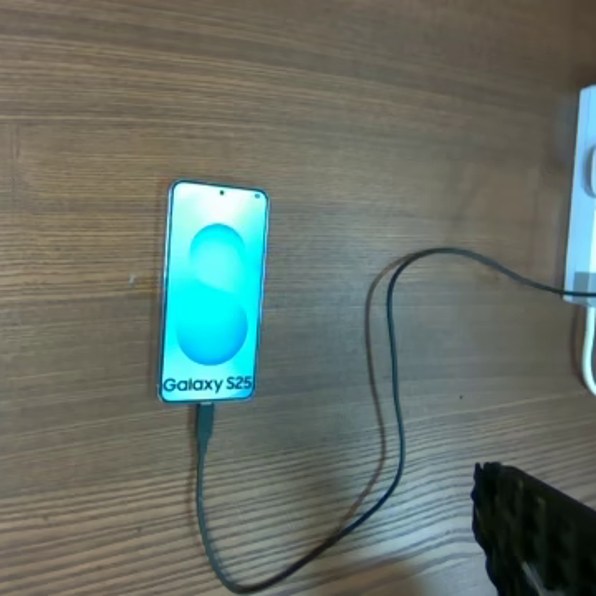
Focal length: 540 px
- Robot self-check: advance 20 in in gripper direction; still short of the phone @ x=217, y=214? Return JSON.
- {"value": false}
- Identify whether the phone is left or right of the gripper in the image. Return JSON.
- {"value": "left"}
